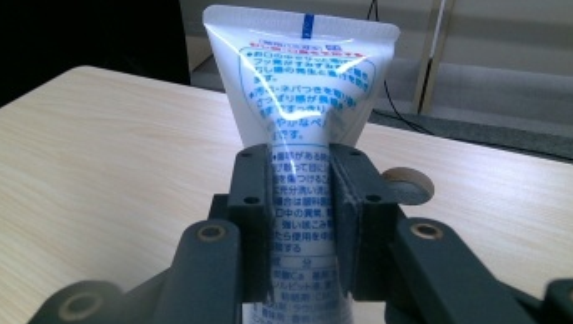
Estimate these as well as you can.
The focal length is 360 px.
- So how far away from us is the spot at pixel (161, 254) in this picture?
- In camera coordinates, the spot at pixel (161, 254) has a depth of 29.8 cm.
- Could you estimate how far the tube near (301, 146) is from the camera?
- Measured from the camera, the tube near (301, 146) is 10.0 cm away.
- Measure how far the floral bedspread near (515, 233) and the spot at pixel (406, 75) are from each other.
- I can't see the floral bedspread here.
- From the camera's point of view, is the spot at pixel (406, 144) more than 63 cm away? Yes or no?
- no
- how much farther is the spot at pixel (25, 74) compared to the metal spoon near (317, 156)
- I don't see a metal spoon.
